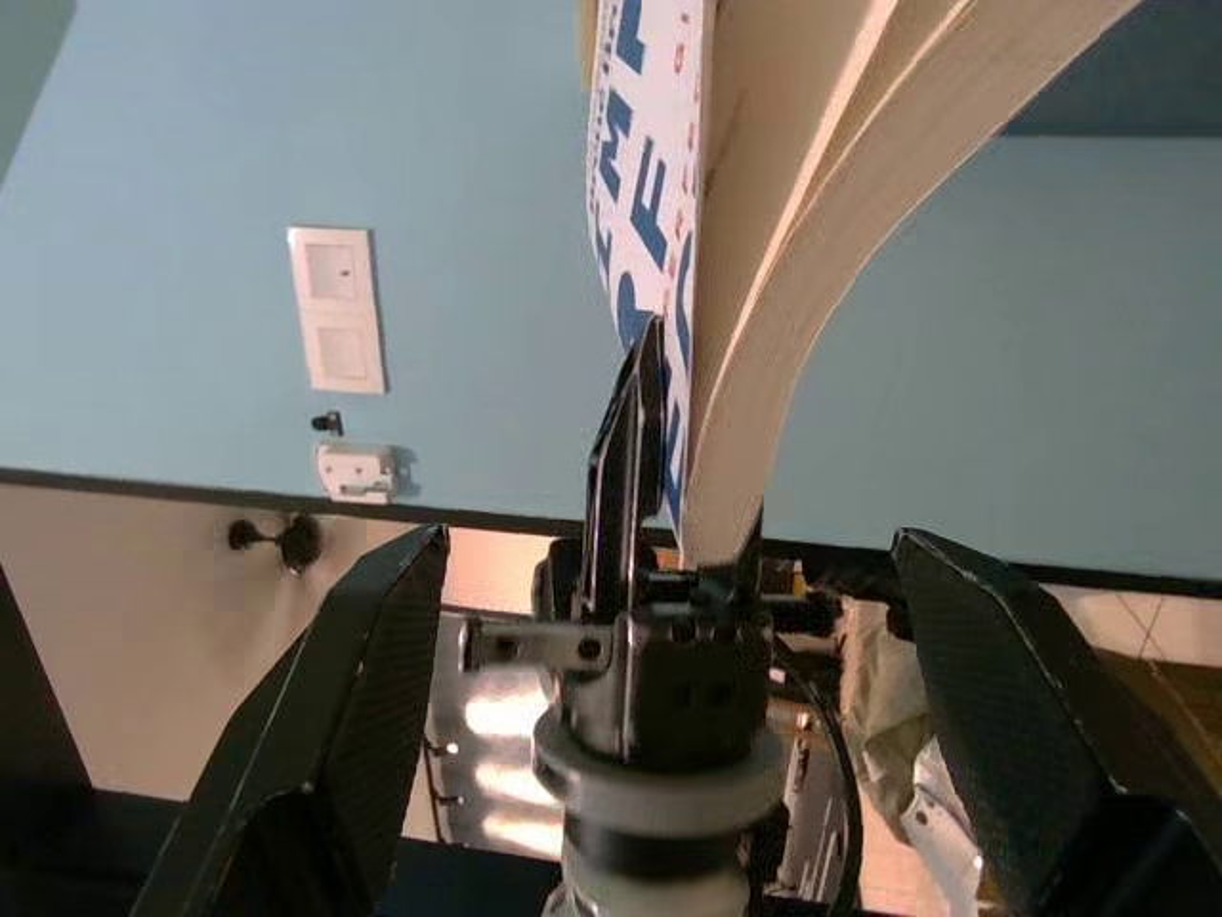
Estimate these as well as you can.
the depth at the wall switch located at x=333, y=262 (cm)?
About 74.1 cm.
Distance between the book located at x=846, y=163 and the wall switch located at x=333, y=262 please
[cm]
About 72.6 cm.
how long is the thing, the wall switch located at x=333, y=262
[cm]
About 15.7 cm.
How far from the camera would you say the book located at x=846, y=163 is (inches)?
About 3.7 in.
